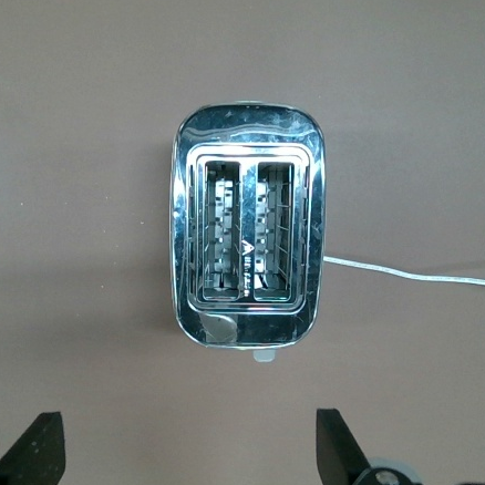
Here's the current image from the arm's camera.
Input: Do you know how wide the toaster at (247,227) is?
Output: Approx. 15.3 cm
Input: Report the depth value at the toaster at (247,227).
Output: Approx. 42.3 cm
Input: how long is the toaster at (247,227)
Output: Approx. 24.4 cm
